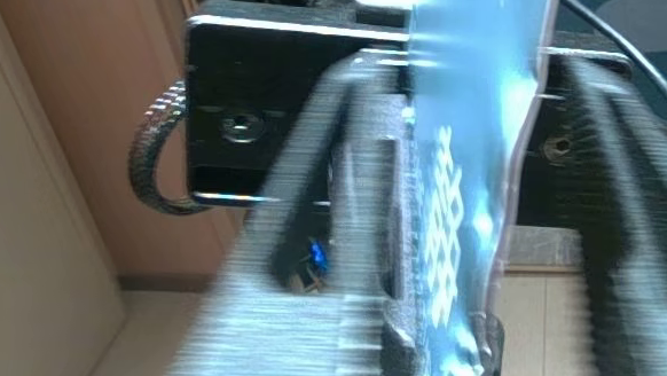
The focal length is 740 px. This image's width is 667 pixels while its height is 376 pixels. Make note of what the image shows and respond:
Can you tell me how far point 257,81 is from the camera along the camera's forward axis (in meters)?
0.188

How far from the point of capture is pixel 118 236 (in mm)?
1488

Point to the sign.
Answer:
[485, 44]

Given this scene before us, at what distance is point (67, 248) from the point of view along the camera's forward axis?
1369 millimetres

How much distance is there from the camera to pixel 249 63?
18.7cm

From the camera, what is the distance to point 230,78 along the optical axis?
7.43 inches

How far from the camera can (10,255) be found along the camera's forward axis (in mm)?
1252

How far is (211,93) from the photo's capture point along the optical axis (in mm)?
190
